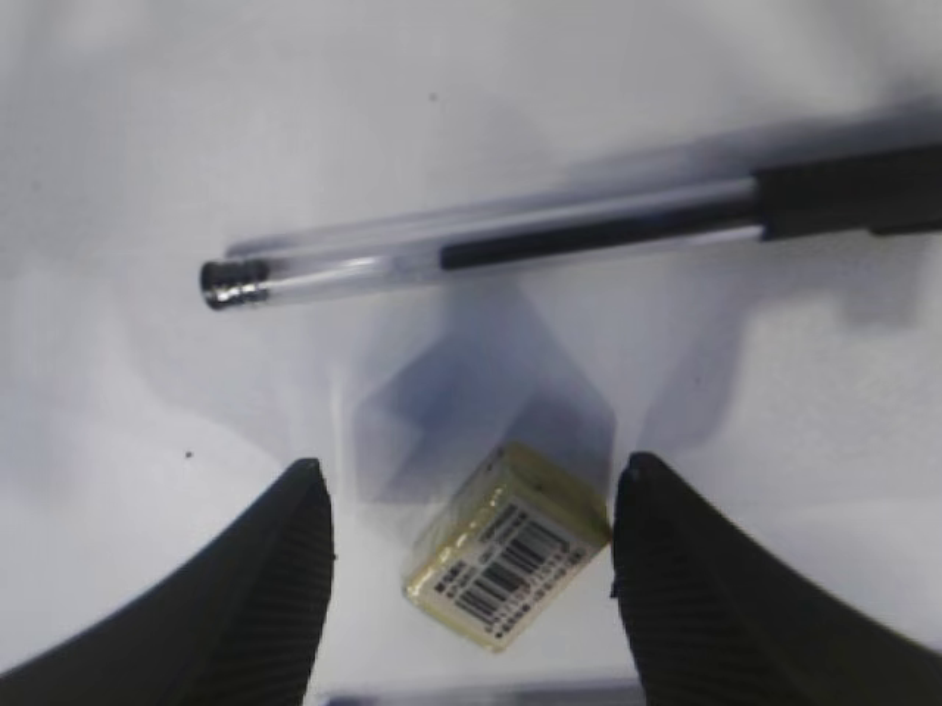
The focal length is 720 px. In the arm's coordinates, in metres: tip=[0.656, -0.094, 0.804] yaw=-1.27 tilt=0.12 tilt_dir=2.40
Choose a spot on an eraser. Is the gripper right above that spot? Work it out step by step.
Eraser: at (505, 546)
Spot straight below the gripper: (467, 475)
Offset right in the image ≈ 0.007 m
Offset up in the image ≈ -0.008 m
Image right, in the arm's axes = (cos(yaw), sin(yaw)) = (cos(-1.27), sin(-1.27)) = (0.296, -0.955)
Image up, in the arm's axes = (-sin(yaw), cos(yaw)) = (0.955, 0.296)
Move = offset right × image right + offset up × image up = 0.007 × (0.296, -0.955) + (-0.008) × (0.955, 0.296) = (-0.006, -0.009) m
Goal = tip + move = (0.656, -0.094) + (-0.006, -0.009) = (0.650, -0.103) m
Distance to move = √((-0.006)² + (-0.009)²) = 0.011 m
Lined up (within 0.02 m)? 0.011 < 0.02, so yes
